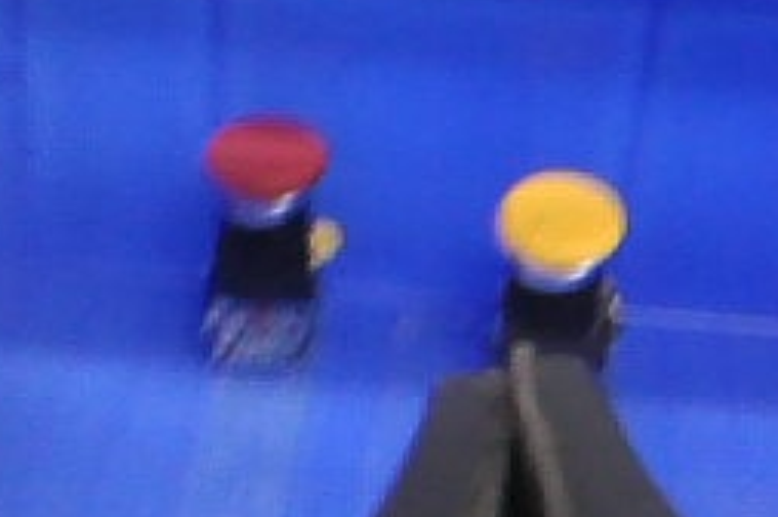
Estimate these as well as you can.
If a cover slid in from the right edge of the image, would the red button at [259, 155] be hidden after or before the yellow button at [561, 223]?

after

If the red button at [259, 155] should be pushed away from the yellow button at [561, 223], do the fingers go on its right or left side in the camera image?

right

